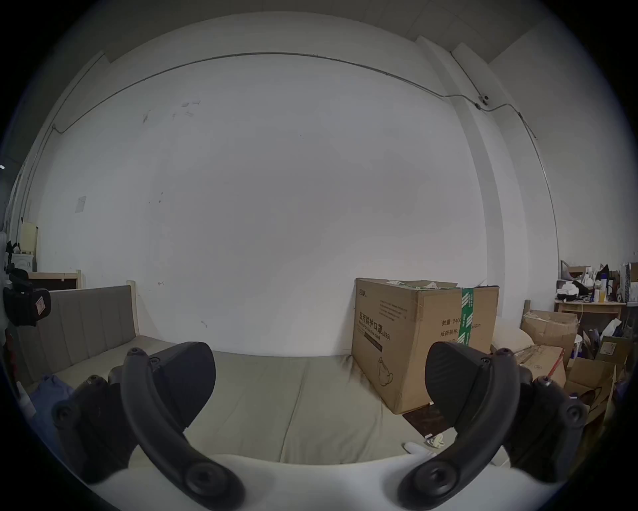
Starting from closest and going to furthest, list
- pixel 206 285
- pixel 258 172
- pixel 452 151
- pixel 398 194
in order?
pixel 206 285
pixel 258 172
pixel 398 194
pixel 452 151

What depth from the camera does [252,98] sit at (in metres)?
1.089

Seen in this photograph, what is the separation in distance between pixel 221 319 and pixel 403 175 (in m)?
1.561

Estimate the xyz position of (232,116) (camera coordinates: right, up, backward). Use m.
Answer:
(-0.640, 1.035, -1.061)

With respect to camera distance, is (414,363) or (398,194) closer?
(414,363)

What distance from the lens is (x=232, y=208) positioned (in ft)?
3.401

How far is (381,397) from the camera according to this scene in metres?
0.634

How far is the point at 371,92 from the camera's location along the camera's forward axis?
1.239m

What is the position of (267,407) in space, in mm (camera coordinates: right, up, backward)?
(-195, -571, -549)

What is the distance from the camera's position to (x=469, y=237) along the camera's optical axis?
1304 millimetres

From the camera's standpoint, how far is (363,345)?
0.933 meters

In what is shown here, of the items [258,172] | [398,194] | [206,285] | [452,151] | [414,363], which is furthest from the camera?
[452,151]

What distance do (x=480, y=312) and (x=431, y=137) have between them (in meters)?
1.540

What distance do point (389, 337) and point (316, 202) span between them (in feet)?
2.743

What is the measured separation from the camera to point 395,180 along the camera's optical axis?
120.9cm

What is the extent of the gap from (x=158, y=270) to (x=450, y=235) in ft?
6.960

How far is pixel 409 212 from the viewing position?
47.63 inches

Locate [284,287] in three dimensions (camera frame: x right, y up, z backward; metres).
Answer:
(-0.198, -0.180, -1.062)

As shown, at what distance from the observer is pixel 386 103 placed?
4.095 feet

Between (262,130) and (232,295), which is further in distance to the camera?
(262,130)

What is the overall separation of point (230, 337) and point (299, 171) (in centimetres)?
110.3

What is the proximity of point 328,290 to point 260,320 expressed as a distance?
1.428ft

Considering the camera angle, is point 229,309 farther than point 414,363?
Yes
